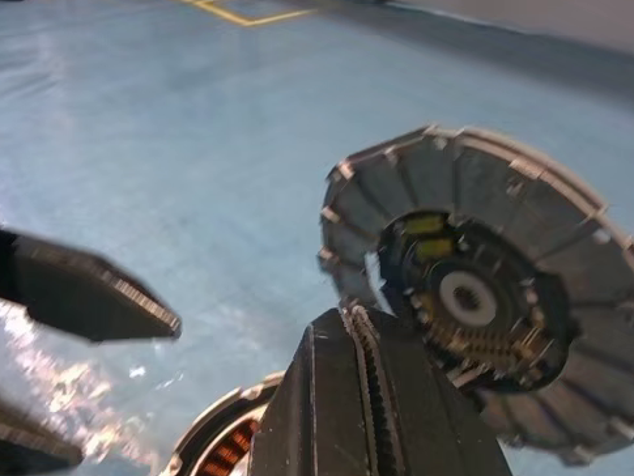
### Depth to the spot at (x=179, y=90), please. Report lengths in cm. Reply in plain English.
The z-distance from the camera to the spot at (x=179, y=90) is 48.8 cm.

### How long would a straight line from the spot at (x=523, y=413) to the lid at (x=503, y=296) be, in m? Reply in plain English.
The straight-line distance between the spot at (x=523, y=413) and the lid at (x=503, y=296) is 0.034 m.

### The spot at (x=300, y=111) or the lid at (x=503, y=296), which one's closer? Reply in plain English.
In the comparison between the lid at (x=503, y=296) and the spot at (x=300, y=111), the closer to the camera is the lid at (x=503, y=296).

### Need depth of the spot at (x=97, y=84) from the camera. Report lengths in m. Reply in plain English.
From the lens, the spot at (x=97, y=84) is about 0.506 m away.

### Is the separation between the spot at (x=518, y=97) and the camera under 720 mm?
Yes.

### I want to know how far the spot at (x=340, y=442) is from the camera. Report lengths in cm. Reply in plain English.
The z-distance from the camera to the spot at (x=340, y=442) is 6.3 cm.

